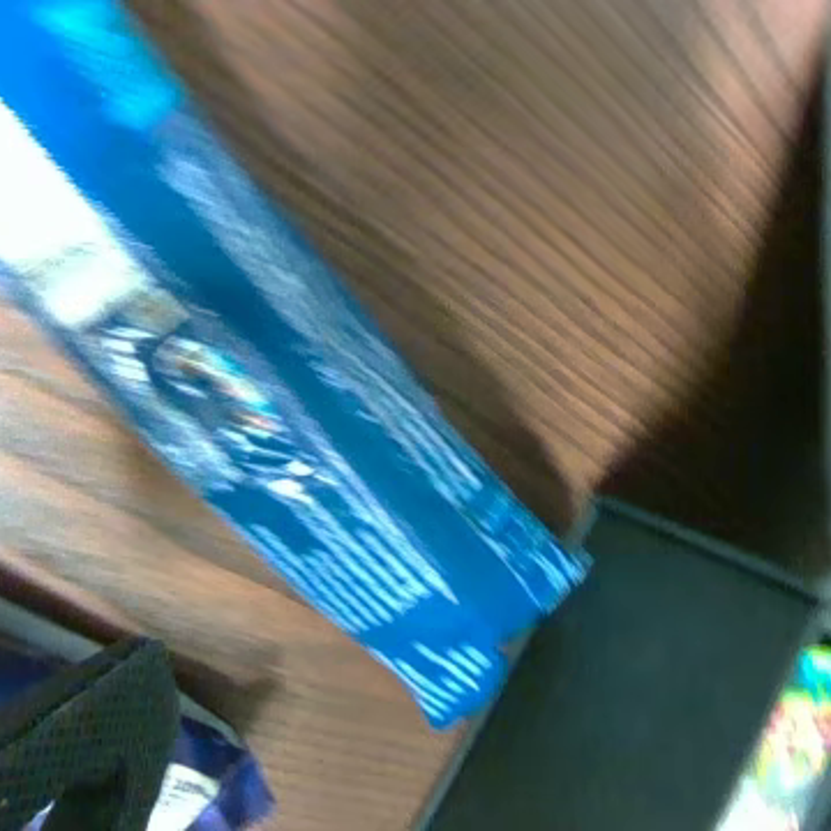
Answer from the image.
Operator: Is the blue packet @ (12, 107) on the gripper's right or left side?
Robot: left
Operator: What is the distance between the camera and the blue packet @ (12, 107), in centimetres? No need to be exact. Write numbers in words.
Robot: ten centimetres
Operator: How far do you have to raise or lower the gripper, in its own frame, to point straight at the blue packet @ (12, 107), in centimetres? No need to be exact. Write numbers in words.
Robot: seven centimetres up
